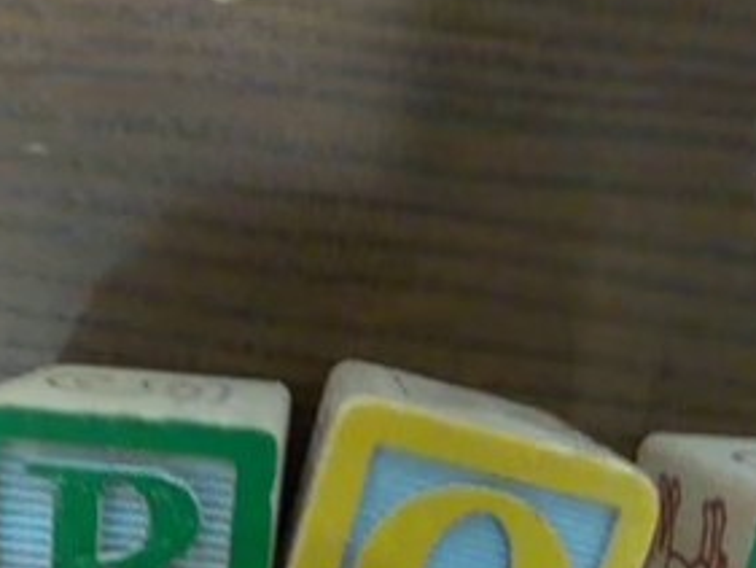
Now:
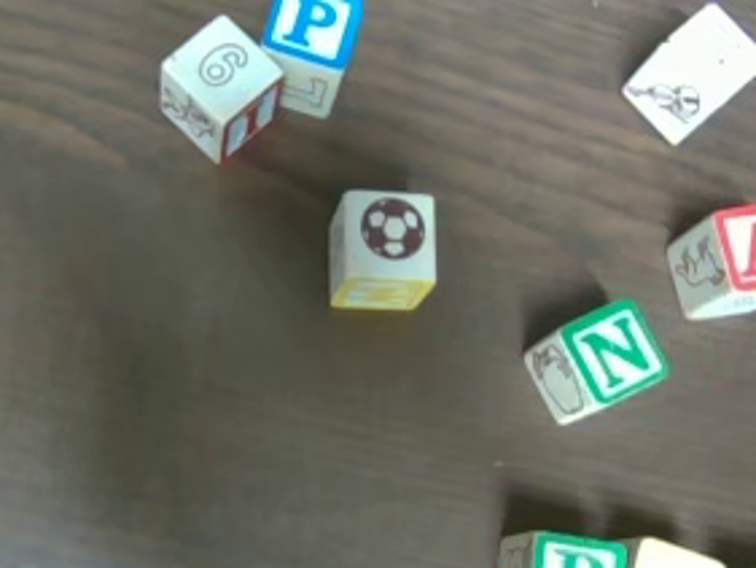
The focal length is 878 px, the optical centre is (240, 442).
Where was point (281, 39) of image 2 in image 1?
out of view
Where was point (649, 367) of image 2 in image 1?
out of view
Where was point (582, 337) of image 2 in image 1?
out of view
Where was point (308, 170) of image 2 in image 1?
out of view
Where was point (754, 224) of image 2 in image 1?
out of view
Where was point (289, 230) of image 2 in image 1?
out of view
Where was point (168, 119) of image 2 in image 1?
out of view
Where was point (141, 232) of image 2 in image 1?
out of view
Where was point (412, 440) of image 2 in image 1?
out of view
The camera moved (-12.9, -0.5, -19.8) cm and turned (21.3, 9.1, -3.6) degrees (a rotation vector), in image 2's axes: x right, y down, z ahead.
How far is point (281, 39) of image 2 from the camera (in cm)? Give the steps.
Same point in image 1: out of view, so can't triangulate
Depth ≈ 29.2 cm
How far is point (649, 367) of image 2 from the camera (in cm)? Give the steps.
Same point in image 1: out of view, so can't triangulate
Depth ≈ 28.2 cm
